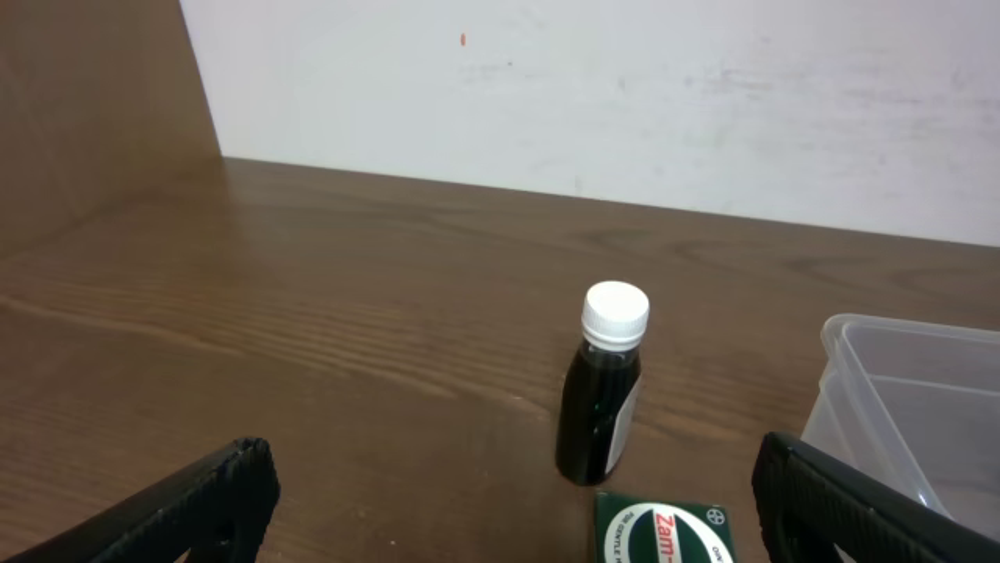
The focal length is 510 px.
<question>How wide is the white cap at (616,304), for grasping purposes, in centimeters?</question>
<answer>3</answer>
